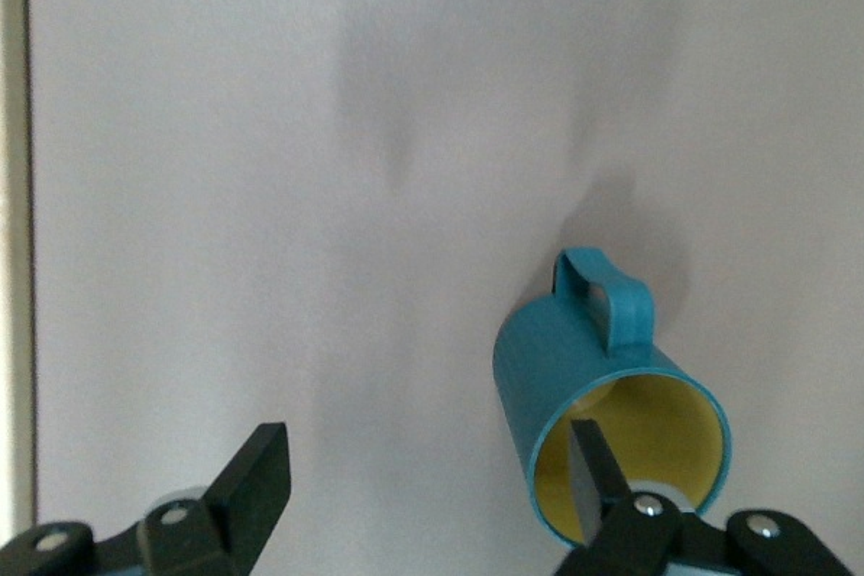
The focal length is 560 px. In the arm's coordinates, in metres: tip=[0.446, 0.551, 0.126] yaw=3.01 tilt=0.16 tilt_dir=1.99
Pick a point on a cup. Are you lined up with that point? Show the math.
Cup: pixel (605, 410)
Spot straight below the gripper: (421, 287)
Offset right in the image ≈ 0.090 m
Offset up in the image ≈ -0.060 m
Image right, in the arm's axes = (cos(yaw), sin(yaw)) = (cos(3.01), sin(3.01)) = (-0.991, 0.131)
Image up, in the arm's axes = (-sin(yaw), cos(yaw)) = (-0.131, -0.991)
Move = offset right × image right + offset up × image up = 0.090 × (-0.991, 0.131) + (-0.060) × (-0.131, -0.991) = (-0.081, 0.071) m
Target = tip + move = (0.446, 0.551) + (-0.081, 0.071) = (0.365, 0.622) m
Distance to move = √((-0.081)² + 0.071²) = 0.108 m
Lined up (within 0.02 m)? 0.108 ≥ 0.02, so no
